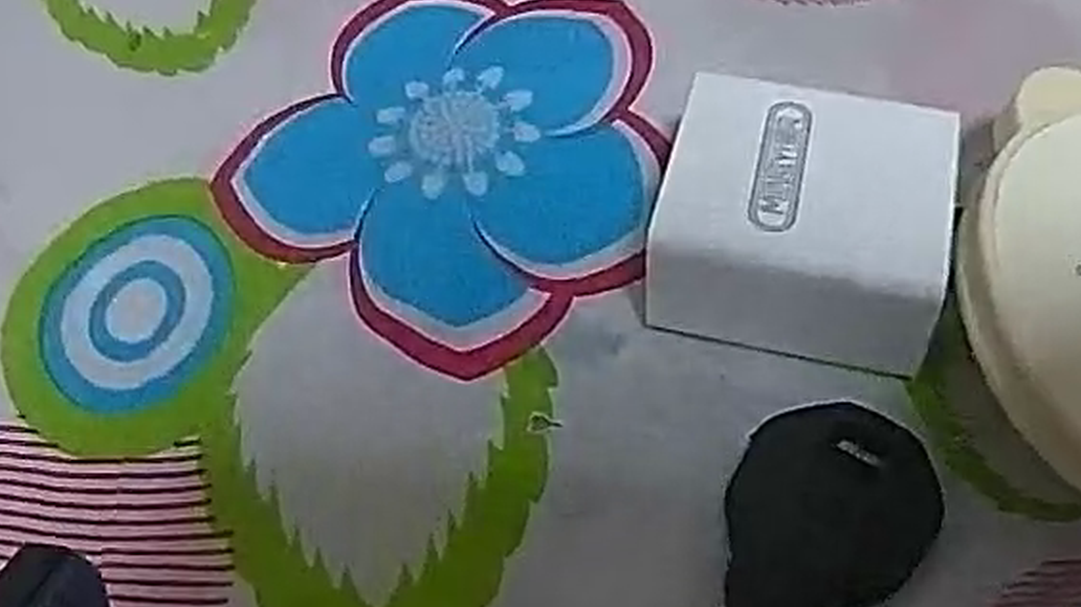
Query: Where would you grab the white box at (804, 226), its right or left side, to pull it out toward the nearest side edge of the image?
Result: right
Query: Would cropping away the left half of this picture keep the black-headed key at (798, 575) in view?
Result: yes
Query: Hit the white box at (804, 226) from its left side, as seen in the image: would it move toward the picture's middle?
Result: no
